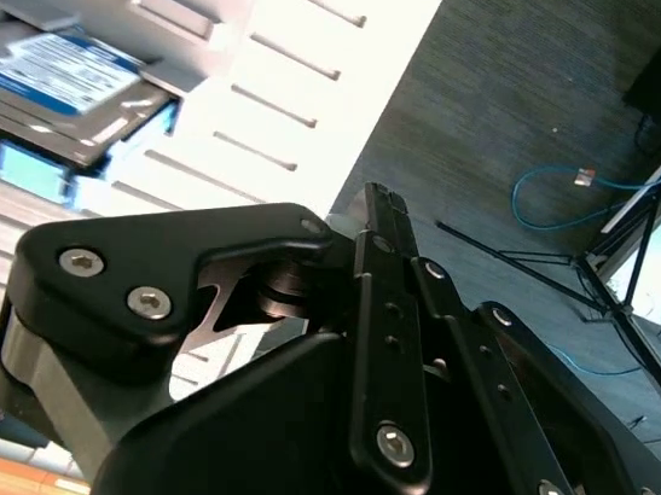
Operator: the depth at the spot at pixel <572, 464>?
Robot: 9.1 cm
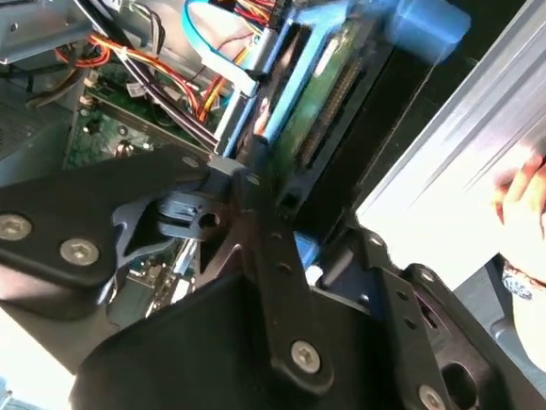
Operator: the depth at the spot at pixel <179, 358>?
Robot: 6.2 cm
